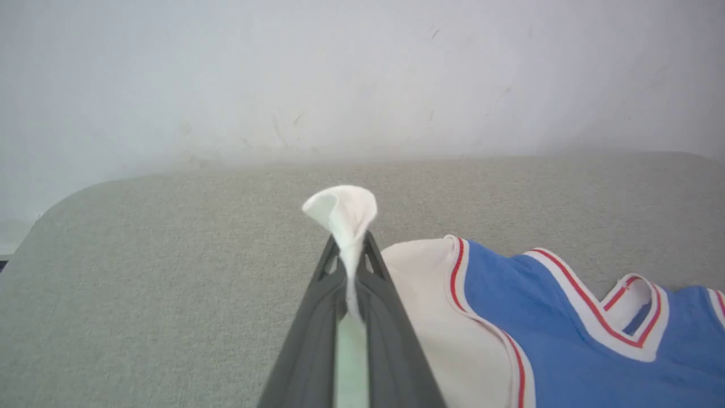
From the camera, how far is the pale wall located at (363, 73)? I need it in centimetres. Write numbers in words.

Forty-one centimetres.

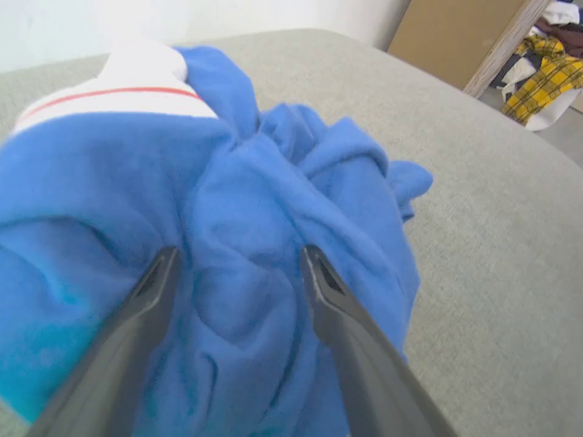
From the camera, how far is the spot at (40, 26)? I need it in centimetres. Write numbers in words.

Thirty-one centimetres.

